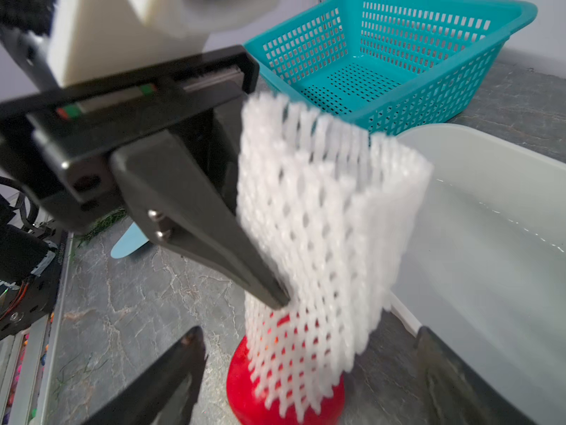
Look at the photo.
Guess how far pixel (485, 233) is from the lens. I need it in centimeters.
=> roughly 20.0 centimeters
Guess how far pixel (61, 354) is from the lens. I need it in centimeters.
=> roughly 29.8 centimeters
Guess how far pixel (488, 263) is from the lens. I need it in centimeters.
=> roughly 18.8 centimeters
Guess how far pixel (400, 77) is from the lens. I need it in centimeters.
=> roughly 37.9 centimeters
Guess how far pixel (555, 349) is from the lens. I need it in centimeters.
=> roughly 14.6 centimeters
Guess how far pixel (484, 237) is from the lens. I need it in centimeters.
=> roughly 19.9 centimeters
